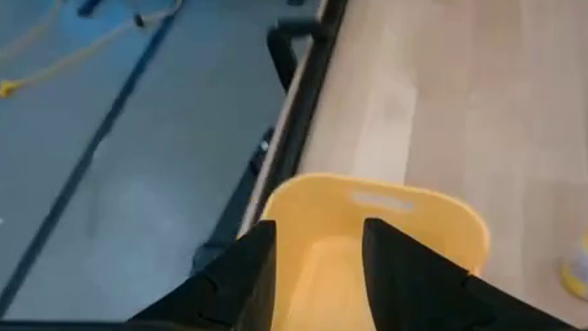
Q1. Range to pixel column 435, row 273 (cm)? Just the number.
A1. 7.4

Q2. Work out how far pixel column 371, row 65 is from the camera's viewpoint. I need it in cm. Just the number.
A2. 46.0

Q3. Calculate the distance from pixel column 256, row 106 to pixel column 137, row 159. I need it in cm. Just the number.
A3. 52.9

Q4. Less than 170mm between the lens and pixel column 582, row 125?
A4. No

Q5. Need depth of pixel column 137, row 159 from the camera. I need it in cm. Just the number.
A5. 167.8

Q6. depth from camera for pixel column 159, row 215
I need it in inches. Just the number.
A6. 58.6

